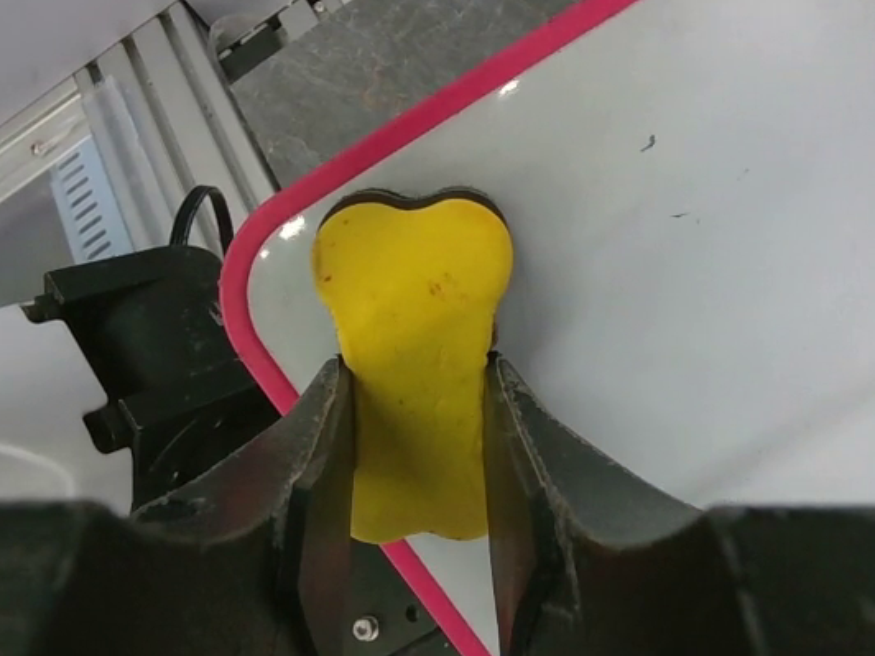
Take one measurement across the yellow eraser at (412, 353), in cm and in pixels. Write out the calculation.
Real size: about 6.6 cm
Endpoints: (412, 199), (412, 535)
Apparent size = 535 - 199 = 336 px
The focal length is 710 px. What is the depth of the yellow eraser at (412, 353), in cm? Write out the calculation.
Depth = focal length * real size / apparent size = 710 * 6.6 / 336 = 13.9 cm
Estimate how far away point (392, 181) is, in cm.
14.6
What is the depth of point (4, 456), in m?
0.173
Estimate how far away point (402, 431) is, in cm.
13.8
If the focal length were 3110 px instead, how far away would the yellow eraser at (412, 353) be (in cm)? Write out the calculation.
Depth = focal length * real size / apparent size = 3110 * 6.6 / 336 = 61.1 cm
